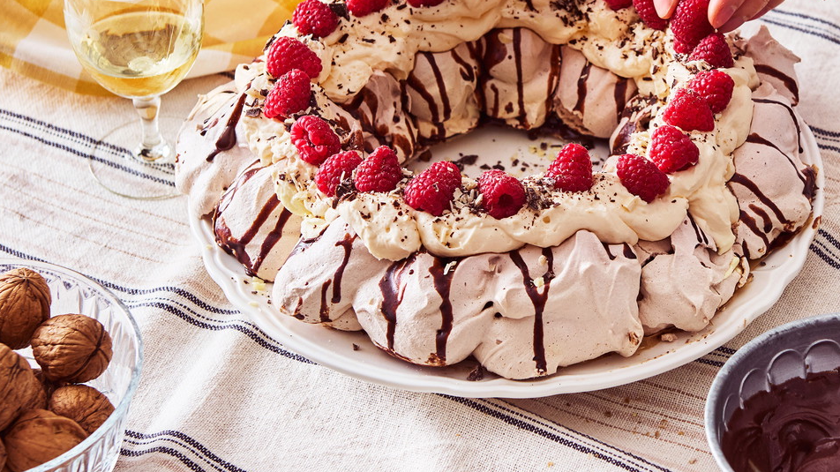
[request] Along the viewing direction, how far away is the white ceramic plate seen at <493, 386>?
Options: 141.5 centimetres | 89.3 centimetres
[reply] 89.3 centimetres
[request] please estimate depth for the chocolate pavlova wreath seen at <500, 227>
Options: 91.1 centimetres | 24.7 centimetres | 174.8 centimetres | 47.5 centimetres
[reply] 91.1 centimetres
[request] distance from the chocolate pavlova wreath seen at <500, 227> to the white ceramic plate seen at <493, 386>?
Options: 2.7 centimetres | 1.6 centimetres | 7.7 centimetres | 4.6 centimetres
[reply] 7.7 centimetres
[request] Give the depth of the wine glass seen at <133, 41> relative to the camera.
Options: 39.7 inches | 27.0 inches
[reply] 39.7 inches
